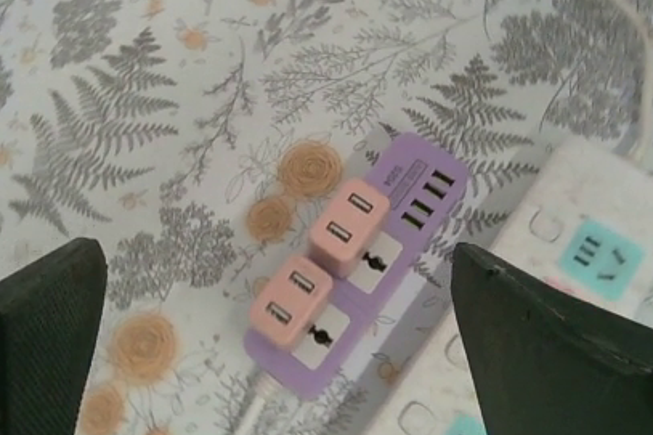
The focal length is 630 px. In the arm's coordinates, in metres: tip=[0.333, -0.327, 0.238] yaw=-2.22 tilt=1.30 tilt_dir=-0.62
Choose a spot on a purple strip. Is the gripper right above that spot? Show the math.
Purple strip: pixel (425, 190)
Spot straight below the gripper: (313, 367)
Error right in the picture ≈ 0.066 m
Error up in the picture ≈ 0.097 m
Picture right, in the arm's axes = (cos(yaw), sin(yaw)) = (cos(-2.22), sin(-2.22)) = (-0.605, -0.797)
Picture up, in the arm's axes = (-sin(yaw), cos(yaw)) = (0.797, -0.605)
Move = error right × picture right + error up × picture up = 0.066 × (-0.605, -0.797) + 0.097 × (0.797, -0.605) = (0.037, -0.111) m
New position = tip + move = (0.333, -0.327) + (0.037, -0.111) = (0.370, -0.438) m
Length of the move = √(0.037² + (-0.111)²) = 0.117 m
Lined up (within 0.02 m)? 0.117 ≥ 0.02, so no
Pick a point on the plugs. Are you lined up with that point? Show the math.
Plugs: pixel (294, 299)
Spot straight below the gripper: (313, 367)
Error right in the picture ≈ -0.006 m
Error up in the picture ≈ 0.024 m
Picture right, in the arm's axes = (cos(yaw), sin(yaw)) = (cos(-2.22), sin(-2.22)) = (-0.605, -0.797)
Picture up, in the arm's axes = (-sin(yaw), cos(yaw)) = (0.797, -0.605)
Move = error right × picture right + error up × picture up = -0.006 × (-0.605, -0.797) + 0.024 × (0.797, -0.605) = (0.023, -0.010) m
New position = tip + move = (0.333, -0.327) + (0.023, -0.010) = (0.356, -0.337) m
Length of the move = √(0.023² + (-0.010)²) = 0.025 m
Lined up (within 0.02 m)? 0.025 ≥ 0.02, so no
